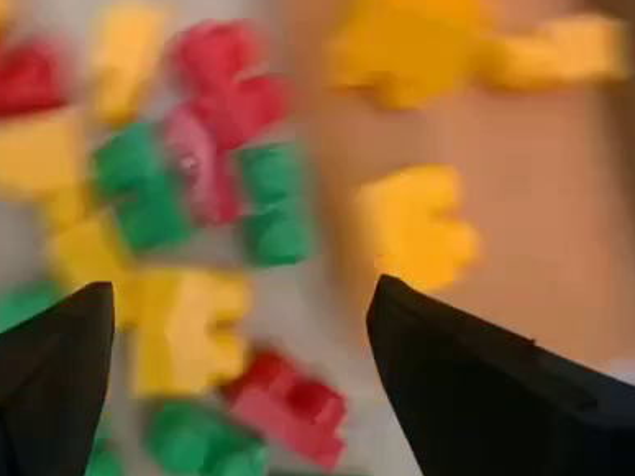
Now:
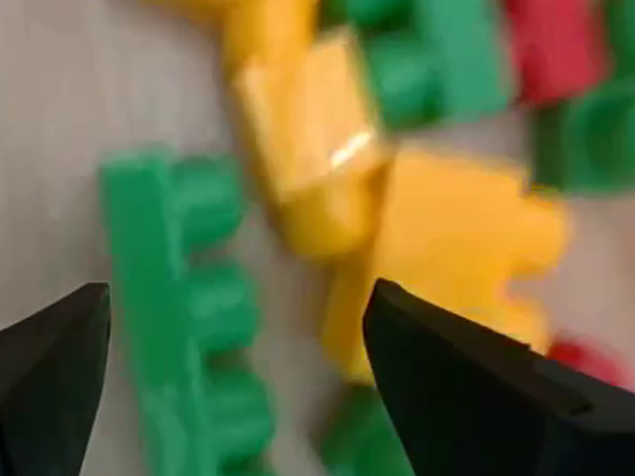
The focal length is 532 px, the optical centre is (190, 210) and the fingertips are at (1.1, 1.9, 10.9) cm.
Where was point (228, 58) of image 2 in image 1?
[46, 225]
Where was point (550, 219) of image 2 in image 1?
[235, 290]
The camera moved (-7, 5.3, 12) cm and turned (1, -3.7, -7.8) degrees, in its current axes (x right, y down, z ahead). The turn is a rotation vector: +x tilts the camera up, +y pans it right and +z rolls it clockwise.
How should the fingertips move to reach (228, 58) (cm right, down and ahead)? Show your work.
Same point in image 1: (46, 225)
Lens distortion: small
Corrected for the turn = (46, 225) rotated by (-1, 3.7, 7.8) degrees = (81, 217)
Disparity in y = 217 - 58 = 159 px
Pixels from centre = 217 - 210 = 7 px
Depth = (focal length · move down - pixels from centre · move ahead) / disparity = (532 · 5.3 - 7 · 12) / 159 = (2819.6 - 84) / 159 = 2735.6 / 159 = 17.2 cm
Right of the camera = (x - centre x) · depth / focal length = (228 - 190) · 17.2 / 532 = 1.2 cm
Down from the camera = (y - centre y) · depth / focal length = (58 - 210) · 17.2 / 532 = -4.9 cm
Offset = (right, down, depth) - fingertips = (1.2, -4.9, 17.2) - (1.1, 1.9, 10.9) = (0.1, -6.8, 6.3) cm
Between the fingers? no
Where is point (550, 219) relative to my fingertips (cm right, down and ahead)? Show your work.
Same point in image 1: (235, 290)
Lens distortion: small
Corrected for the turn = (235, 290) rotated by (-1, 3.7, 7.8) degrees = (258, 308)
Disparity in x = 258 - 550 = -292 px
Pixels from centre = 258 - 190 = 68 px
Depth = (focal length · move right - pixels from centre · move ahead) / disparity = (532 · (-7) - 68 · 12) / (-292) = (-3724 - 816) / (-292) = -4540 / (-292) = 15.5 cm
Right of the camera = (x - centre x) · depth / focal length = (550 - 190) · 15.5 / 532 = 10.5 cm
Down from the camera = (y - centre y) · depth / focal length = (219 - 210) · 15.5 / 532 = 0.3 cm
Offset = (right, down, depth) - fingertips = (10.5, 0.3, 15.5) - (1.1, 1.9, 10.9) = (9.4, -1.6, 4.6) cm
Between the fingers? no
